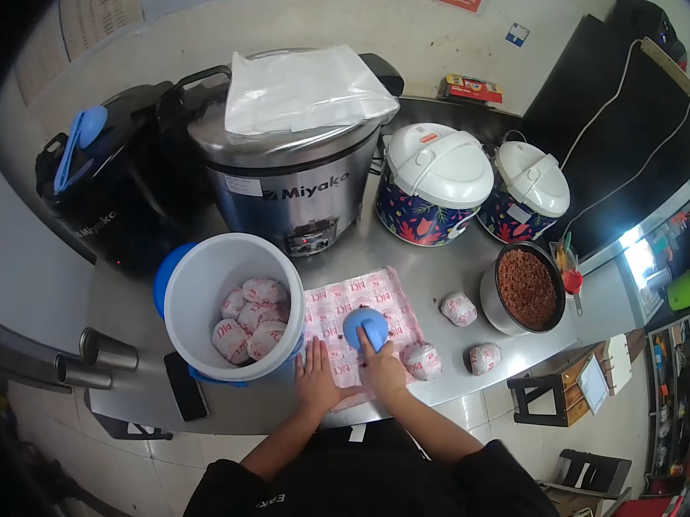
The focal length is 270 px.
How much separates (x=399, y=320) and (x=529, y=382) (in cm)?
117.0

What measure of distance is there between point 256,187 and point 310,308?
304 mm

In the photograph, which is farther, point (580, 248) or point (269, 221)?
point (580, 248)

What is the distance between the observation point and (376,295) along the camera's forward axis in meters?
0.605

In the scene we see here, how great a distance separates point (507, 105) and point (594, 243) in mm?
555

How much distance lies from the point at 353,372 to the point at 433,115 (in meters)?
0.817

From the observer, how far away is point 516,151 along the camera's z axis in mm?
550

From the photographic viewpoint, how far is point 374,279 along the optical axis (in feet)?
2.033

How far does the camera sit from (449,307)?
1.864ft

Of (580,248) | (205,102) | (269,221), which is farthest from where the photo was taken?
(580,248)

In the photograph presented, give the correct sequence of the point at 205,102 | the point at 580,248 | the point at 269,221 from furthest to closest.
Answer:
the point at 580,248 → the point at 269,221 → the point at 205,102

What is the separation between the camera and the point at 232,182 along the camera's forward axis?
36.9 centimetres

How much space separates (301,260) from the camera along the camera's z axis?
641 mm

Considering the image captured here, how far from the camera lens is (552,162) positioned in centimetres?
52.0

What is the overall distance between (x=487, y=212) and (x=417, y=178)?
0.995ft

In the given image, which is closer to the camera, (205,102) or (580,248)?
(205,102)

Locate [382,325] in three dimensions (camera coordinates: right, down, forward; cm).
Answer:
(7.9, 14.2, 54.6)

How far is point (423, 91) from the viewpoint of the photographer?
0.636 m

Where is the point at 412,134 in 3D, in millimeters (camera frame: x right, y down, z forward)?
(143, -272, 522)

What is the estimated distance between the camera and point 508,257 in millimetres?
585

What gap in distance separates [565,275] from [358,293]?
585 millimetres

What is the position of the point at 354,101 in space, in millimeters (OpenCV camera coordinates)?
(8, -221, 326)

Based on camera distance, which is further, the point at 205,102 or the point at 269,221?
the point at 269,221
